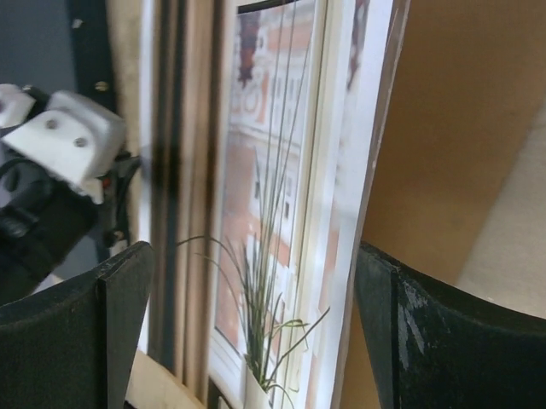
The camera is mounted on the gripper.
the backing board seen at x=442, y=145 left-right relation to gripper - Right.
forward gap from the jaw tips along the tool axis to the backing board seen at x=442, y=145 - 2.6 in.
